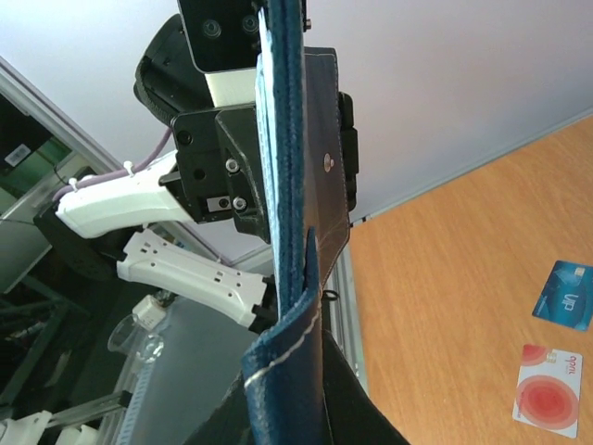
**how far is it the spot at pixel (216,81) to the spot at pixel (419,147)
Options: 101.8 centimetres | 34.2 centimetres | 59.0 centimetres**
59.0 centimetres

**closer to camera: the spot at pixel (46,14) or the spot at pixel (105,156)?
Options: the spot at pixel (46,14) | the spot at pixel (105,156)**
the spot at pixel (46,14)

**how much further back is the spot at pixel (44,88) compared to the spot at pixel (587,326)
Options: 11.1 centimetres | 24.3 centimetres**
24.3 centimetres

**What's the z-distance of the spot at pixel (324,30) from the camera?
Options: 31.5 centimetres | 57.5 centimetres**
57.5 centimetres

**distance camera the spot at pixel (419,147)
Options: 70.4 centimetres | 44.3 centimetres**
70.4 centimetres

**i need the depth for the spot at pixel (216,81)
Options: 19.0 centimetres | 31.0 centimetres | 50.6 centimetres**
19.0 centimetres

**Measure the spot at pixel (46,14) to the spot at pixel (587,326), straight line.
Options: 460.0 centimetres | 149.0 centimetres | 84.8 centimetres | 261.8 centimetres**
84.8 centimetres

